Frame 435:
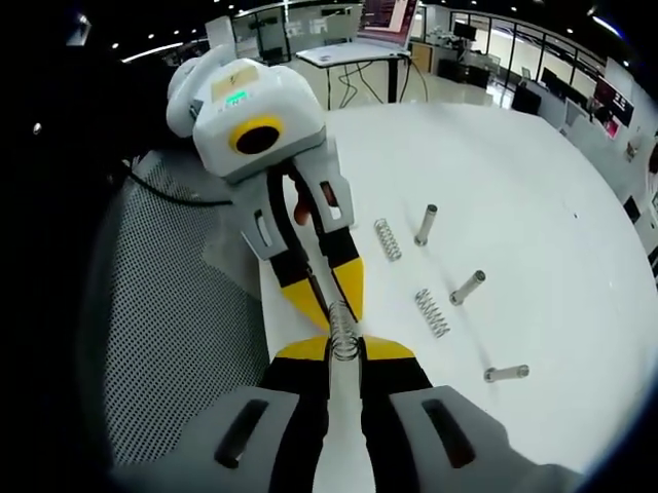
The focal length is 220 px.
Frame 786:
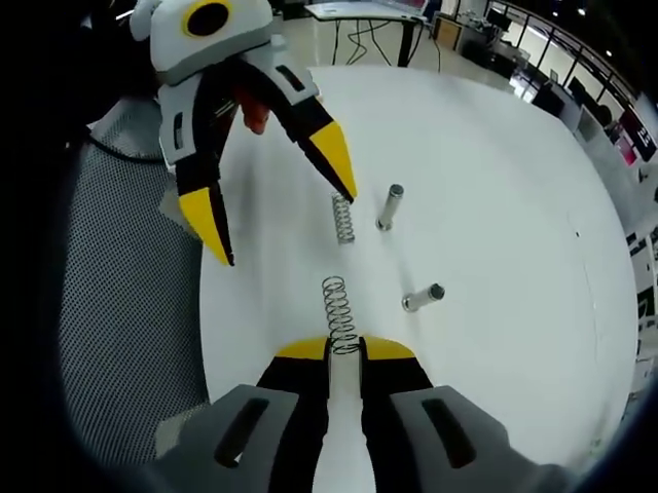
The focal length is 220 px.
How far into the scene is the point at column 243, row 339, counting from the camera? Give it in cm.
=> 17.2
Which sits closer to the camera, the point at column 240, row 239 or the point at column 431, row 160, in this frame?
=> point at column 240, row 239
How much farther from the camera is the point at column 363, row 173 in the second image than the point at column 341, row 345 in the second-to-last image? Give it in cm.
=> 12.5
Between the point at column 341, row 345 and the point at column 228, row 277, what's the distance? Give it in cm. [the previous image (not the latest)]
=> 17.4
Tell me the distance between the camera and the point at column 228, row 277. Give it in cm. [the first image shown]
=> 23.4
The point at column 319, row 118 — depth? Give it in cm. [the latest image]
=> 11.5
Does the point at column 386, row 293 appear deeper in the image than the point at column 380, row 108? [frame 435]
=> No.
